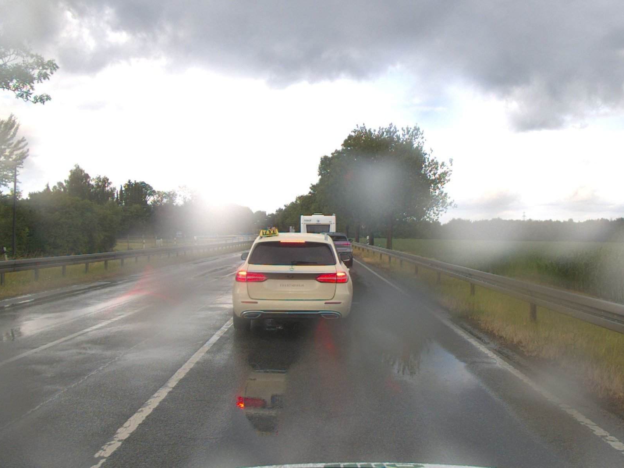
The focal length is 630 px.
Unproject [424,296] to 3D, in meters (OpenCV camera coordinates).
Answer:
(2.74, 1.43, 15.18)

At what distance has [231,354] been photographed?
316 inches

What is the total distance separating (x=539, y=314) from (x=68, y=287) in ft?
44.5

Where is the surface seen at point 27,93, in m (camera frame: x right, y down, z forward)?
(-9.85, -4.66, 22.26)

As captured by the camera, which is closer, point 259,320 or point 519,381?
point 519,381

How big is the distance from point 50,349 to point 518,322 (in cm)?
700

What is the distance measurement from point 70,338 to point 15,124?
5365cm

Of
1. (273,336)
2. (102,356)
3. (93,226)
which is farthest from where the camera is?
(93,226)

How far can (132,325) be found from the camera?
10351 millimetres

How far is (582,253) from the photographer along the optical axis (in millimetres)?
28962

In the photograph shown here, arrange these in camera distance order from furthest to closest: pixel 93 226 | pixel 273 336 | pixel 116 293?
pixel 93 226, pixel 116 293, pixel 273 336

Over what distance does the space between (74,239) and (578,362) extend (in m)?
50.8

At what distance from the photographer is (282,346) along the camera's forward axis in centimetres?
1008

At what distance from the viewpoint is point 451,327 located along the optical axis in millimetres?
10093

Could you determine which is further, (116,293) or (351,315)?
(116,293)

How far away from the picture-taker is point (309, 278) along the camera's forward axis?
29.1 ft

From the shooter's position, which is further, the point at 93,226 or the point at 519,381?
the point at 93,226

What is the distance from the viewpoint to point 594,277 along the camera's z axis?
2517 centimetres

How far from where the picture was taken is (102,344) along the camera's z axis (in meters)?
8.82

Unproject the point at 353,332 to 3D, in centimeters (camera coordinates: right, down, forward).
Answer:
(61, 138, 921)

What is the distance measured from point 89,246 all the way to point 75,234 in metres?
2.32

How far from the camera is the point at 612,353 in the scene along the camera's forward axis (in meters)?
7.41

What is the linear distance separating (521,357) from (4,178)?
57.4m
